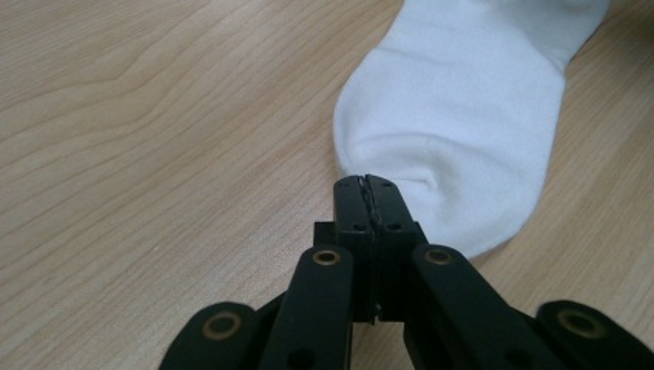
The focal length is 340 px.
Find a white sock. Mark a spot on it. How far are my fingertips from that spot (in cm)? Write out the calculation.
Where the fingertips would meet: pixel (355, 207), depth ≈ 11.4 cm
White sock: pixel (446, 116), depth ≈ 13.1 cm
Ahead = object depth − fingertip depth = 13.1 − 11.4 = 1.7 cm
Right of the fingertips ≈ 3.7 cm
Down from the fingertips ≈ -3.5 cm
Total distance = √(ahead² + right² + down²) = √(1.7² + 3.7² + (-3.5)²) = 5.4 cm
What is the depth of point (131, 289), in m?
0.104
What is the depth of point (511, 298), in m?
0.109
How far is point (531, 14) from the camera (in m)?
0.163
